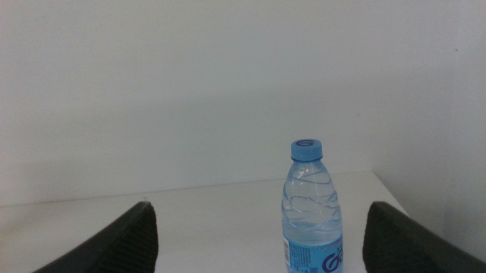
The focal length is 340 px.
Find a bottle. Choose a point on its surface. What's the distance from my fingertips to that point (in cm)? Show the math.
Where the fingertips would meet: pixel (258, 230), depth ≈ 11.9 cm
Bottle: pixel (311, 208), depth ≈ 35.1 cm
Ahead = object depth − fingertip depth = 35.1 − 11.9 = 23.2 cm
Right of the fingertips ≈ 6.8 cm
Down from the fingertips ≈ 4.0 cm
Distance = √(ahead² + right² + down²) = √(23.2² + 6.8² + 4.0²) = 24.5 cm
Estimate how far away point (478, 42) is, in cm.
52.2
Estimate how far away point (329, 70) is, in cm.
59.8
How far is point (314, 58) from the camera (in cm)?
59.1
